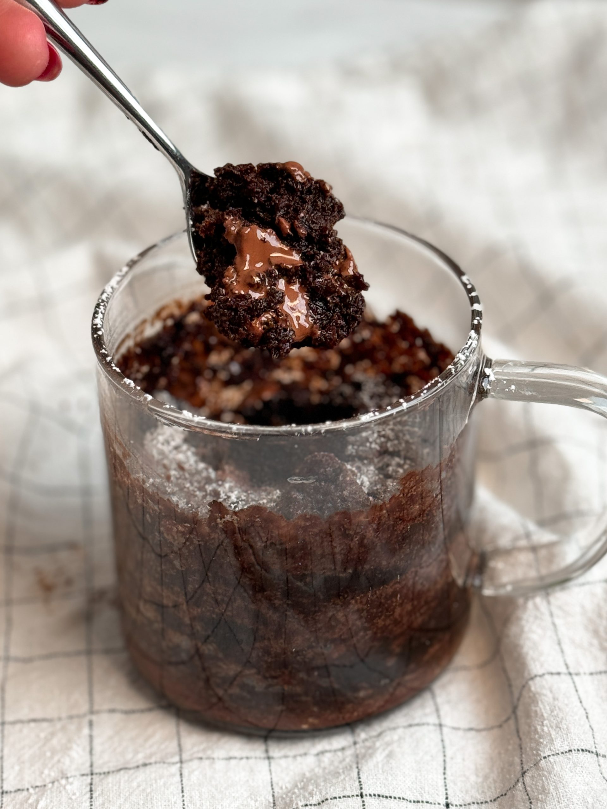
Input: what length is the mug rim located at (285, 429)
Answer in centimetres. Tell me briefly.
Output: 8.4 cm end to end.
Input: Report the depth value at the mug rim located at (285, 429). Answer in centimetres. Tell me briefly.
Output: I'd say 30.7 cm.
